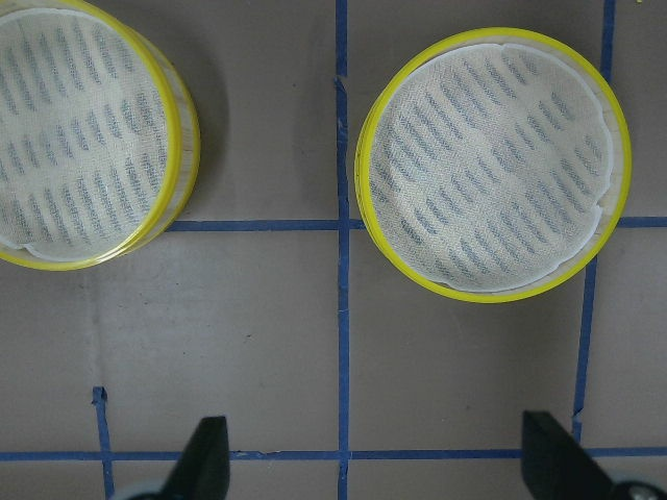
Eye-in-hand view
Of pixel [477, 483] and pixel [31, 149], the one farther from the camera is pixel [477, 483].
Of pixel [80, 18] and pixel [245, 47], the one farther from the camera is pixel [245, 47].
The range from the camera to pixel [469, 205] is 17.0in.
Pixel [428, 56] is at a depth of 15.5in.
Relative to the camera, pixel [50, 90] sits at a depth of 15.5in.
